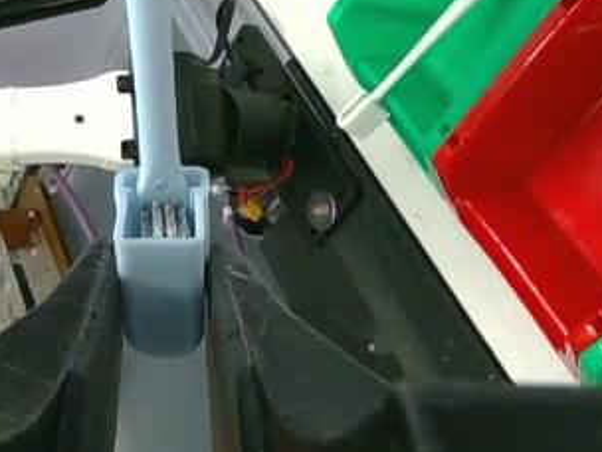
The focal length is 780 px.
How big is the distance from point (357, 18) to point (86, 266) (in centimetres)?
39.4

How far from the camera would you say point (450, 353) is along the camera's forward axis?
52.7cm

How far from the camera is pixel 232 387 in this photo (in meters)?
0.08

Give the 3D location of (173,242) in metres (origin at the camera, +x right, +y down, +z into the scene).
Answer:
(-0.020, 0.003, 0.120)

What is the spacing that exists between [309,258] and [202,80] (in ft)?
0.56

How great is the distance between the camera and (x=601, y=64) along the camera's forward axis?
1.342 feet

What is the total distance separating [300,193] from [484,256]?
0.17m

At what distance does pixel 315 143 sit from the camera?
0.61 metres

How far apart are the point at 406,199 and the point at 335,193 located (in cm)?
6.3

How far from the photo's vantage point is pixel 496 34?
485mm

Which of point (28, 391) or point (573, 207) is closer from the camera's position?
point (28, 391)

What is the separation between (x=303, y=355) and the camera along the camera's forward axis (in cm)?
9.1

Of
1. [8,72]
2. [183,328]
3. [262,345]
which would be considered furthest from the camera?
[8,72]

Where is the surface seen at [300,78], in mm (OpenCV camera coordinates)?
(-1, -119, 628)

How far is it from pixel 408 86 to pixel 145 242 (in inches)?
15.96

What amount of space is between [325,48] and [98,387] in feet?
1.81

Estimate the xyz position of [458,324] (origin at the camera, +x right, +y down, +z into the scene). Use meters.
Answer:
(0.098, 0.061, 0.521)

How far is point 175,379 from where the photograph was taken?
78.9 centimetres

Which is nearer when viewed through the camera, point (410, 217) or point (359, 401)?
point (359, 401)

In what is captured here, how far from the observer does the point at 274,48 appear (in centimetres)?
64.8

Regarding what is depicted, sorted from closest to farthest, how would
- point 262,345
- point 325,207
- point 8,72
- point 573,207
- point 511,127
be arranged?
1. point 262,345
2. point 511,127
3. point 573,207
4. point 325,207
5. point 8,72

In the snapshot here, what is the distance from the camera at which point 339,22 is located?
482 millimetres

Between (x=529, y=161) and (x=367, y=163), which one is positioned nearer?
(x=529, y=161)
